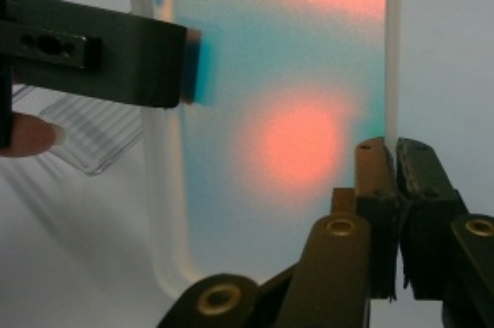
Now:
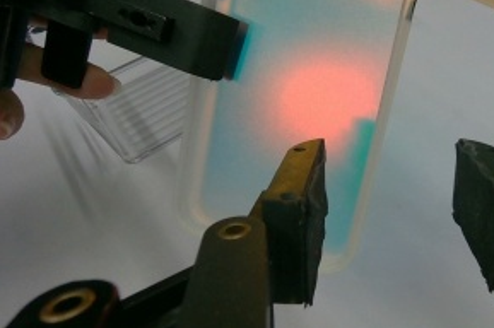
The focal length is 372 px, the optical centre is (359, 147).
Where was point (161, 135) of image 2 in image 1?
[120, 139]
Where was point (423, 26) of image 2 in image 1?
out of view
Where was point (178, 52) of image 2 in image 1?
moved
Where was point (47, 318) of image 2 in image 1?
on the gripper
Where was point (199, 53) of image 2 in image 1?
moved
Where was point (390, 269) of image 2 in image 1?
hidden
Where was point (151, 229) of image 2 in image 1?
[130, 239]
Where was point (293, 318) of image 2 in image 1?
hidden
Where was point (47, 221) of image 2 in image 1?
[14, 254]
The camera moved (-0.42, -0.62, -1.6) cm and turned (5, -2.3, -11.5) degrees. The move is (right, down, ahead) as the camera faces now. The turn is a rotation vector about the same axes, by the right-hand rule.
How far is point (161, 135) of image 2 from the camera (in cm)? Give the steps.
In image 1: (120, 139)
Lens distortion: small
With the camera's turn undone = (120, 139) rotated by (-5, 2.3, 11.5) degrees = (144, 126)
Disparity in x = 144 - 161 = -17 px
Pixels from centre = 144 - 359 = -215 px
Depth = (focal length × move right - pixels from centre × move ahead) / disparity = (372 × (-0.42) - (-215) × (-1.6)) / (-17) = (-156.24 - 344) / (-17) = -500.24 / (-17) = 29.4 cm
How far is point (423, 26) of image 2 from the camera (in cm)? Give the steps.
In image 1: out of view, so can't triangulate
Estimated depth ≈ 36.0 cm
